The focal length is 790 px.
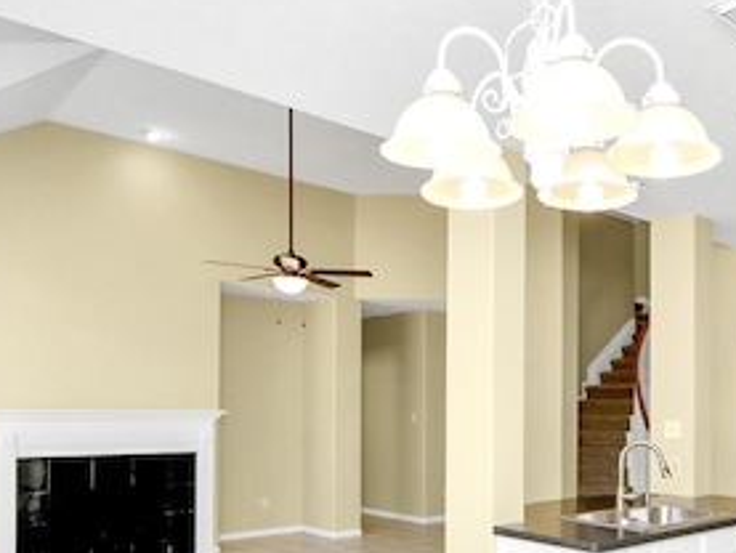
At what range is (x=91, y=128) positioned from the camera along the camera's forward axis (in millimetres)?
7061

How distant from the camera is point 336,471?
26.6ft

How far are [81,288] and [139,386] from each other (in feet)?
3.05

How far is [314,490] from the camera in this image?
8.40 m

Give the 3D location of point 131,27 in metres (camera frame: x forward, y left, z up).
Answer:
(2.85, 0.75, 0.79)

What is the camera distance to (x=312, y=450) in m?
8.48

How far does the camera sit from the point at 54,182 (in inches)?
271

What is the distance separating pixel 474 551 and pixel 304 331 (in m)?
5.38

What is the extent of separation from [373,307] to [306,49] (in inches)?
250

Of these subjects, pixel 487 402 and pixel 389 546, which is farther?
pixel 389 546

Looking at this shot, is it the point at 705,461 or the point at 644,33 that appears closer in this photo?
the point at 644,33

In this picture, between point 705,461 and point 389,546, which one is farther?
point 389,546

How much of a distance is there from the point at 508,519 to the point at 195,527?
14.5 feet

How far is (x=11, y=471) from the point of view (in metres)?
6.35

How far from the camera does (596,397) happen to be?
831 centimetres

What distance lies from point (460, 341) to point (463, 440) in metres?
0.47

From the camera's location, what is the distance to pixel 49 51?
503cm

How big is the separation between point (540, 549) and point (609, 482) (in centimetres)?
444

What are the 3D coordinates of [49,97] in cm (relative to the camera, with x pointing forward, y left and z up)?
(614, 219, 121)

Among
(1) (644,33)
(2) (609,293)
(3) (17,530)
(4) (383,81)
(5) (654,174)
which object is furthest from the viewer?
(2) (609,293)

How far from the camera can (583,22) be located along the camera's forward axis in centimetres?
260

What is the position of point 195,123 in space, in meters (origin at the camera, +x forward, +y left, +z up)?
(6.65, 1.30, 1.15)

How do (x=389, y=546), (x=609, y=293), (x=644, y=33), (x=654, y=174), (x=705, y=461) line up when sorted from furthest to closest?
(x=609, y=293)
(x=389, y=546)
(x=705, y=461)
(x=644, y=33)
(x=654, y=174)
